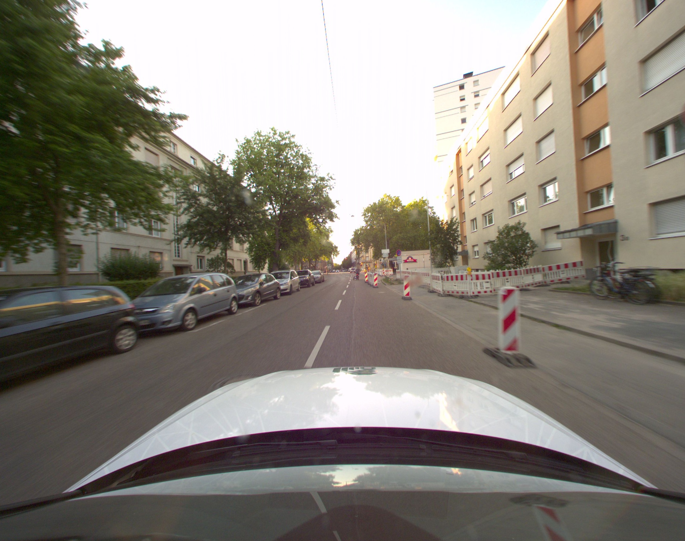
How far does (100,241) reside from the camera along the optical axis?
1903 cm

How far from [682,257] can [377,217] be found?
4881 centimetres

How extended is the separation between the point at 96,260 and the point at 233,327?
718 inches

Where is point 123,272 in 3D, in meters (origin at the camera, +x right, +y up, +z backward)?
(-13.00, -0.12, -16.07)

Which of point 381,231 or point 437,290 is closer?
point 437,290

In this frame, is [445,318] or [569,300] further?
[569,300]

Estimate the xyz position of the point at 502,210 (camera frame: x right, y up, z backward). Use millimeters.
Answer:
(13142, 4861, -21015)

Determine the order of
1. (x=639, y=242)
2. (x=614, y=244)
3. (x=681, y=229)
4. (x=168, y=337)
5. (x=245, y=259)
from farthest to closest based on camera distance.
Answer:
(x=245, y=259) → (x=614, y=244) → (x=639, y=242) → (x=681, y=229) → (x=168, y=337)

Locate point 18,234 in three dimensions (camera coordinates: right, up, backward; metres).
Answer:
(-11.24, 1.23, -9.52)

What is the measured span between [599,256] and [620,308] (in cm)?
858

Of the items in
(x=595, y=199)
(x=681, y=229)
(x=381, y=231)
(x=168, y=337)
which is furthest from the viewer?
(x=381, y=231)

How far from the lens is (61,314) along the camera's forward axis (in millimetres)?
4803

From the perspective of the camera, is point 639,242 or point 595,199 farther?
point 595,199

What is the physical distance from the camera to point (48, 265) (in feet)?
52.0

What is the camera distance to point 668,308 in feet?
20.9

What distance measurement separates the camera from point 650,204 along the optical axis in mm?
9836

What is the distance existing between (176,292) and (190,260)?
24.4m

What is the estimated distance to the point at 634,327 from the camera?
5.14 meters

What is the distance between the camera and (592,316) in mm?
6262

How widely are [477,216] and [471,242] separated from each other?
3136mm

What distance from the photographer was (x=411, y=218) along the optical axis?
61.3 meters

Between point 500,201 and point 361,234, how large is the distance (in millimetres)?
44831

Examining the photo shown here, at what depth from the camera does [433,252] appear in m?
34.8
